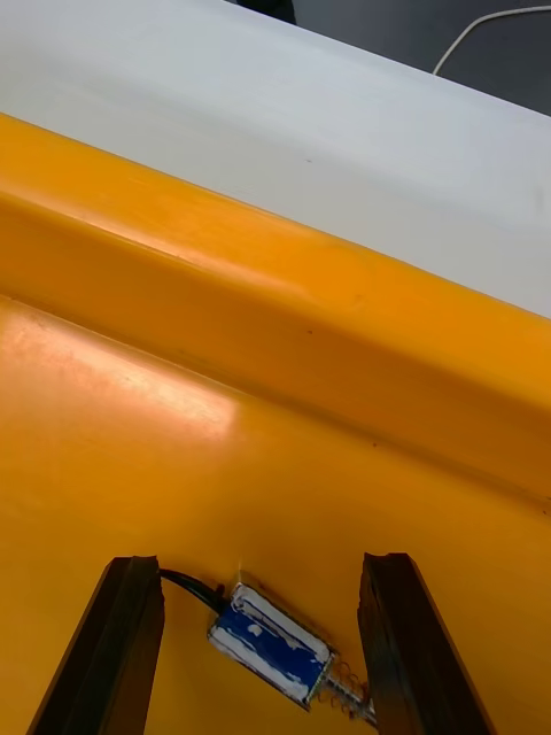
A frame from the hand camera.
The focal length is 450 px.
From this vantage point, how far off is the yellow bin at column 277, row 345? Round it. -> 9 cm.
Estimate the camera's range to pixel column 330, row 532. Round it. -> 13 cm.
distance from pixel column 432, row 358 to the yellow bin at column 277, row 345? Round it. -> 3 cm.
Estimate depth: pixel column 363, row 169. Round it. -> 16 cm.
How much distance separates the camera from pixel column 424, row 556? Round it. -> 13 cm.
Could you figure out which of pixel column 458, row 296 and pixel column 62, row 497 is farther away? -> Pixel column 62, row 497.
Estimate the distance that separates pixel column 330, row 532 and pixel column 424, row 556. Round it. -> 3 cm.
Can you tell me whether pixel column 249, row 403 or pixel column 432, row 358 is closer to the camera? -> Pixel column 432, row 358.
